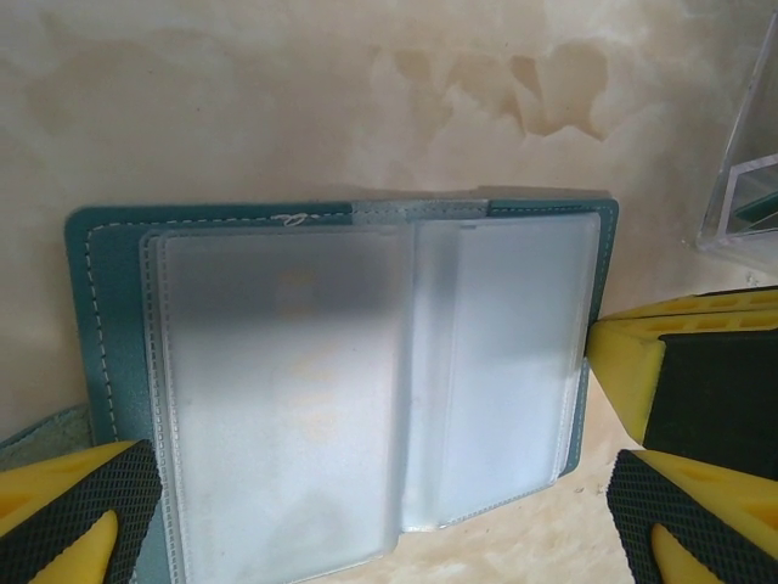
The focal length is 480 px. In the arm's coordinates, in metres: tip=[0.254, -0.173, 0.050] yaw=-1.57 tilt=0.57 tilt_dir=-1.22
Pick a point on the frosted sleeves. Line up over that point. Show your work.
Frosted sleeves: pixel (366, 389)
Spot straight below the gripper: (324, 408)
Offset right in the image: about 0.011 m
Offset up in the image: about 0.002 m
Image right, in the arm's axes = (cos(yaw), sin(yaw)) = (cos(-1.57), sin(-1.57)) = (0.001, -1.000)
Image up, in the arm's axes = (-sin(yaw), cos(yaw)) = (1.000, 0.001)
Move = offset right * image right + offset up * image up = 0.011 * (0.001, -1.000) + 0.002 * (1.000, 0.001) = (0.002, -0.011) m
New position = tip + move = (0.254, -0.173) + (0.002, -0.011) = (0.256, -0.184) m
Distance to move = sqrt(0.002^2 + (-0.011)^2) = 0.011 m
Lined up already (within 0.02 m)? 0.011 < 0.02, so yes
